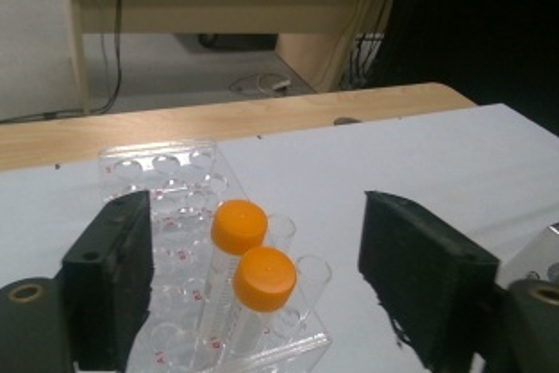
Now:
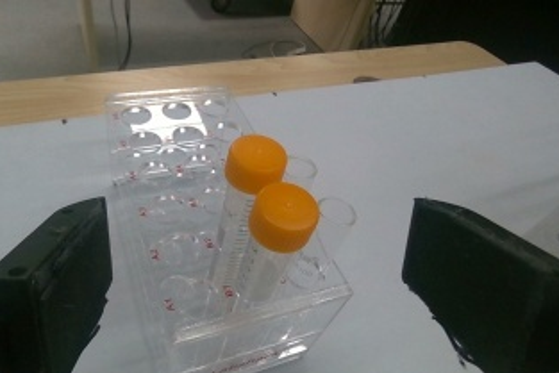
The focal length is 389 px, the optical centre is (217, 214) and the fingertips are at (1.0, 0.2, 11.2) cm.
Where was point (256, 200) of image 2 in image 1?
[239, 263]
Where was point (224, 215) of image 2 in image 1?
[211, 269]
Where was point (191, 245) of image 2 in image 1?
[180, 296]
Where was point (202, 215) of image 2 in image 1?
[191, 267]
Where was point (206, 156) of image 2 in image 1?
[193, 207]
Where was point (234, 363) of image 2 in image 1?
out of view
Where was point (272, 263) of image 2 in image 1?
[255, 318]
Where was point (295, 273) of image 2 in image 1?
[278, 324]
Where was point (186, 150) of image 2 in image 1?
[175, 199]
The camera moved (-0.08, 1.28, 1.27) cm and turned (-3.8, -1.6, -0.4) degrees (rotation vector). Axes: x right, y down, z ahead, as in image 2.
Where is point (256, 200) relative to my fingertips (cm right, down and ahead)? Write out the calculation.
In image 1: (239, 263)
Lens distortion: small
Corrected for the turn = (239, 263) rotated by (3.8, 1.6, 0.4) degrees = (250, 237)
Disparity in y = 237 - 200 = 37 px
Pixels from centre = 237 - 214 = 23 px
Depth = (focal length × move down - pixels from centre × move ahead) / disparity = (389 × 1.28 - 23 × 1.27) / 37 = (497.92 - 29.21) / 37 = 468.71 / 37 = 12.7 cm
Right of the camera = (x - centre x) × depth / focal length = (256 - 217) × 12.7 / 389 = 1.3 cm
Down from the camera = (y - centre y) × depth / focal length = (200 - 214) × 12.7 / 389 = -0.5 cm
Offset = (right, down, depth) - fingertips = (1.3, -0.5, 12.7) - (1.0, 0.2, 11.2) = (0.3, -0.7, 1.5) cm
Would closing now pinch that exact spot? no
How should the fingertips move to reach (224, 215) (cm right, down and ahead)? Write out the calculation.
In image 1: (211, 269)
Lens distortion: small
Corrected for the turn = (211, 269) rotated by (3.8, 1.6, 0.4) degrees = (222, 243)
Disparity in y = 243 - 215 = 28 px
Pixels from centre = 243 - 214 = 29 px
Depth = (focal length × move down - pixels from centre × move ahead) / disparity = (389 × 1.28 - 29 × 1.27) / 28 = (497.92 - 36.83) / 28 = 461.09 / 28 = 16.5 cm
Right of the camera = (x - centre x) × depth / focal length = (224 - 217) × 16.5 / 389 = 0.3 cm
Down from the camera = (y - centre y) × depth / focal length = (215 - 214) × 16.5 / 389 = 0.0 cm
Offset = (right, down, depth) - fingertips = (0.3, 0.0, 16.5) - (1.0, 0.2, 11.2) = (-0.7, -0.2, 5.3) cm
Would closing now pinch that exact spot? no
